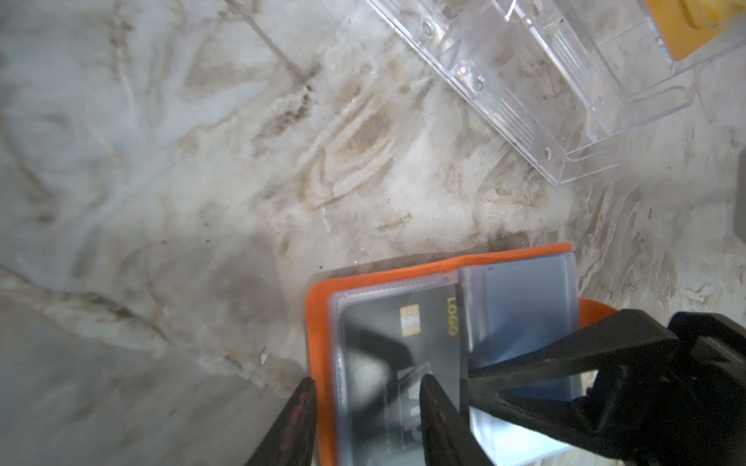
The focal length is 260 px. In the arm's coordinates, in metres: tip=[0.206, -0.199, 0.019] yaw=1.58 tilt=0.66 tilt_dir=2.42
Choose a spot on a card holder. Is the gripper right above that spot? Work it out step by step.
Card holder: pixel (319, 322)
Going straight down, the gripper lands at: (361, 391)
Gap right in the picture ≈ -0.015 m
Gap up in the picture ≈ 0.024 m
Picture right, in the arm's axes = (cos(yaw), sin(yaw)) = (cos(1.58), sin(1.58)) = (-0.009, 1.000)
Picture up, in the arm's axes = (-sin(yaw), cos(yaw)) = (-1.000, -0.009)
Move = gap right × picture right + gap up × picture up = -0.015 × (-0.009, 1.000) + 0.024 × (-1.000, -0.009) = (-0.024, -0.015) m
New position = tip + move = (0.206, -0.199) + (-0.024, -0.015) = (0.182, -0.214) m
Distance to move = √((-0.024)² + (-0.015)²) = 0.028 m
Lined up (within 0.02 m)? 0.028 ≥ 0.02, so no
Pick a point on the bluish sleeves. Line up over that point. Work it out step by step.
Bluish sleeves: pixel (525, 307)
Going straight down, the gripper lands at: (361, 391)
Gap right in the picture ≈ 0.086 m
Gap up in the picture ≈ 0.022 m
Picture right, in the arm's axes = (cos(yaw), sin(yaw)) = (cos(1.58), sin(1.58)) = (-0.009, 1.000)
Picture up, in the arm's axes = (-sin(yaw), cos(yaw)) = (-1.000, -0.009)
Move = gap right × picture right + gap up × picture up = 0.086 × (-0.009, 1.000) + 0.022 × (-1.000, -0.009) = (-0.023, 0.086) m
New position = tip + move = (0.206, -0.199) + (-0.023, 0.086) = (0.183, -0.113) m
Distance to move = √((-0.023)² + 0.086²) = 0.089 m
Lined up before the move (within 0.02 m)? 0.089 ≥ 0.02, so no
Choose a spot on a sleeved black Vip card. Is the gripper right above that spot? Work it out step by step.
Sleeved black Vip card: pixel (379, 330)
Going straight down, the gripper lands at: (361, 391)
Gap right in the picture ≈ 0.006 m
Gap up in the picture ≈ 0.020 m
Picture right, in the arm's axes = (cos(yaw), sin(yaw)) = (cos(1.58), sin(1.58)) = (-0.009, 1.000)
Picture up, in the arm's axes = (-sin(yaw), cos(yaw)) = (-1.000, -0.009)
Move = gap right × picture right + gap up × picture up = 0.006 × (-0.009, 1.000) + 0.020 × (-1.000, -0.009) = (-0.020, 0.006) m
New position = tip + move = (0.206, -0.199) + (-0.020, 0.006) = (0.186, -0.193) m
Distance to move = √((-0.020)² + 0.006²) = 0.021 m
Lined up (within 0.02 m)? 0.021 ≥ 0.02, so no
